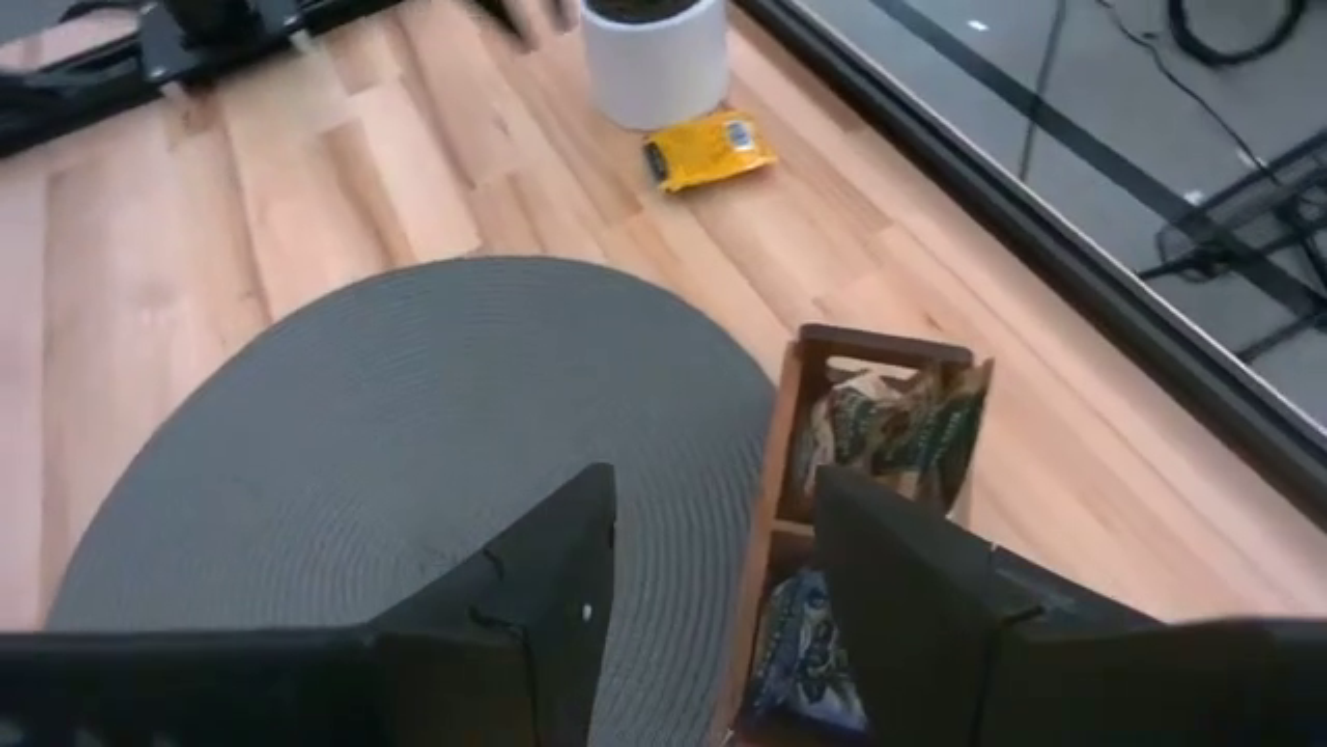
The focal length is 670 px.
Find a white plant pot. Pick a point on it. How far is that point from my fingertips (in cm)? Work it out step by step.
Where the fingertips would meet: pixel (723, 491), depth ≈ 10.9 cm
White plant pot: pixel (656, 61), depth ≈ 40.6 cm
Ahead = object depth - fingertip depth = 40.6 - 10.9 = 29.7 cm
Right of the fingertips ≈ -1.2 cm
Down from the fingertips ≈ -21.0 cm
Straight-line distance = √(ahead² + right² + down²) = √(29.7² + (-1.2)² + (-21.0)²) = 36.4 cm
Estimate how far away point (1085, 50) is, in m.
1.65
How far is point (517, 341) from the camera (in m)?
0.37
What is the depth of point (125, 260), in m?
0.45
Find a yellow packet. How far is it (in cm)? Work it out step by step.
Pixel: (708, 148)
Opposite edges: (650, 166), (759, 134)
Size in pixels = √((759 - 650)² + (166 - 134)²) = 114 px
Physical size ≈ 7.2 cm
Distance from the camera = focal length × physical size / size in pixels = 670 × 7.2 / 114 = 42.3 cm
